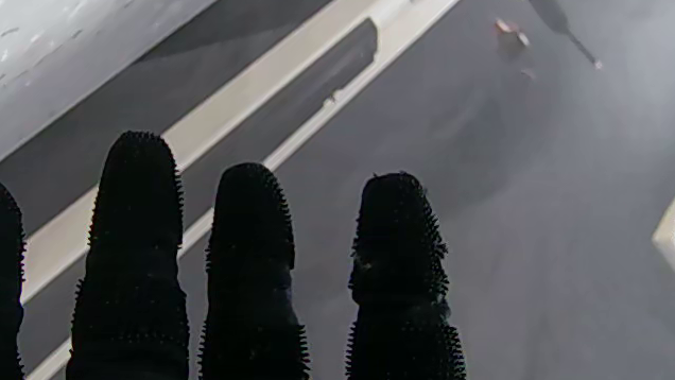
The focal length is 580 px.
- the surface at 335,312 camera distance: 0.604 m
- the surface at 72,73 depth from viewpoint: 0.423 m
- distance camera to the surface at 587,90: 0.860 m
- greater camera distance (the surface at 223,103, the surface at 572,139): the surface at 572,139
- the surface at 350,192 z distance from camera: 0.638 m
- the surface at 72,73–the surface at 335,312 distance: 0.345 m
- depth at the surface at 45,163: 0.472 m
